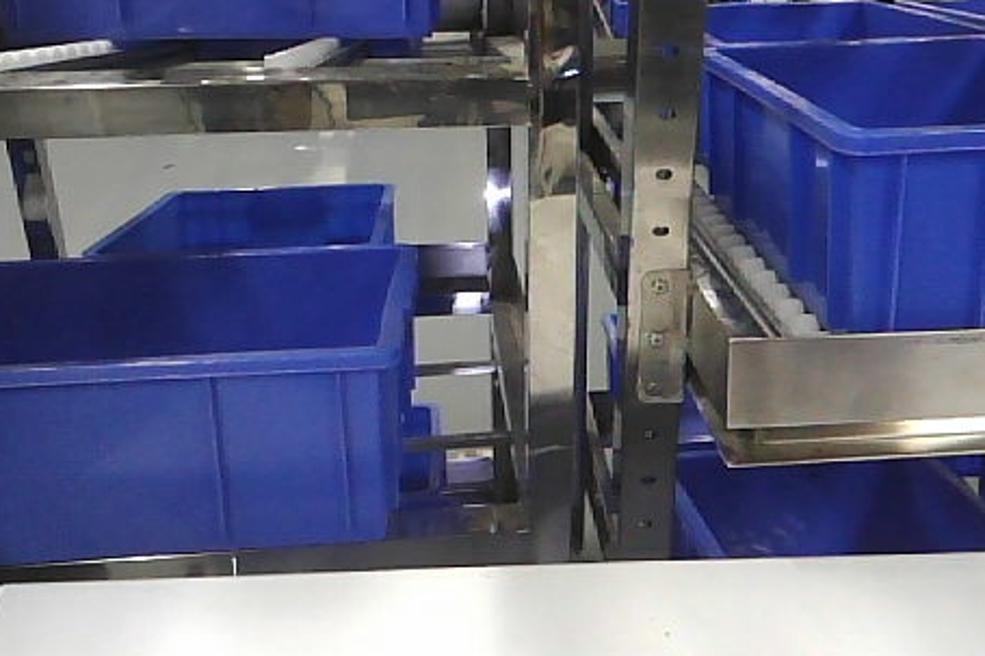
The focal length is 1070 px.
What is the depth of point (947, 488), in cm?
130.8
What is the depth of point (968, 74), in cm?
119.4
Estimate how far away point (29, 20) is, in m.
1.12
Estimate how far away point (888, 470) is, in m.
1.44
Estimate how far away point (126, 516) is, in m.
0.87
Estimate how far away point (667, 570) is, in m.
0.79
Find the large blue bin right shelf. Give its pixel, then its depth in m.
(888, 182), 0.738 m
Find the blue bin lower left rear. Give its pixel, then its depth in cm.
(286, 217), 158.4 cm
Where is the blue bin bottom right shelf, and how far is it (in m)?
(923, 503), 1.359 m
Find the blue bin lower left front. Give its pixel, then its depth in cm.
(29, 408), 84.1 cm
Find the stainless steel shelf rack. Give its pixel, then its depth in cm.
(631, 373), 90.2 cm
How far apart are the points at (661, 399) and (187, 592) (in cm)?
40.3
